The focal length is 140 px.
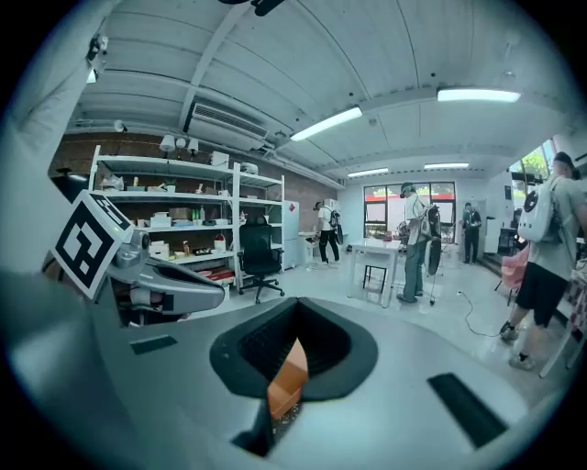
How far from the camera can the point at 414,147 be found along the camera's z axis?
2499 mm

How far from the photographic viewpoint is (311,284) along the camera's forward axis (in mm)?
2407

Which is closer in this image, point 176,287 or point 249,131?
point 176,287

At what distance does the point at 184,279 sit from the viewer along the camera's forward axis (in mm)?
149

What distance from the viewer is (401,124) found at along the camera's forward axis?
74.07 inches

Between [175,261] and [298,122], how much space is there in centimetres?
307.7

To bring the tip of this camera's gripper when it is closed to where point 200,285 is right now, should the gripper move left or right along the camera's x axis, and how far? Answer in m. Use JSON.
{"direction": "left", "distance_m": 0.111}

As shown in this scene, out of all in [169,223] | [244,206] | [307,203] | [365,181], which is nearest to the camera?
[169,223]

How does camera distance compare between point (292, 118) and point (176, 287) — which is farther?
point (292, 118)

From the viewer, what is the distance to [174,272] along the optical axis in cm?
14.5

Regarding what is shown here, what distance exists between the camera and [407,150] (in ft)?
8.713

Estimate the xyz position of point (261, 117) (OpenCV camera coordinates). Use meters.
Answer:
(-0.595, -1.944, 1.933)

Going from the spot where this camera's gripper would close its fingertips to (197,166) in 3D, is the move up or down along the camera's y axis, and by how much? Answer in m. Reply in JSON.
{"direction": "up", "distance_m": 0.969}

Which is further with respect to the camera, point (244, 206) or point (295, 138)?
point (244, 206)

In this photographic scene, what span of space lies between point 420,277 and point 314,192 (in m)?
4.110

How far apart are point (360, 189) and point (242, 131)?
16.684 feet

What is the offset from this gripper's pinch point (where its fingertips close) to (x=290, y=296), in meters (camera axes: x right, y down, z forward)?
(-0.090, 0.942, 1.877)

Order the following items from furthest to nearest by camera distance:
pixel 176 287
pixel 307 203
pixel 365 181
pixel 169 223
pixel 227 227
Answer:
pixel 365 181
pixel 307 203
pixel 227 227
pixel 169 223
pixel 176 287

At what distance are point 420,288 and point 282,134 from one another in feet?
10.871

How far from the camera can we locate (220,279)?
2.002 metres

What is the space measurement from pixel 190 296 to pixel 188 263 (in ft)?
8.764

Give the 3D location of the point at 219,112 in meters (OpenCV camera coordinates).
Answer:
(-1.173, -1.803, 1.555)

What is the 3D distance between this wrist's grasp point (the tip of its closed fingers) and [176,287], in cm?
12.1

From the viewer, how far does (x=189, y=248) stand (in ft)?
6.809

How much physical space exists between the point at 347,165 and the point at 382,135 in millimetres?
1545

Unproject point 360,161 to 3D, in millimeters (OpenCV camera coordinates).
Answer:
(1879, -2038, 3583)

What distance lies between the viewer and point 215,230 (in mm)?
2460
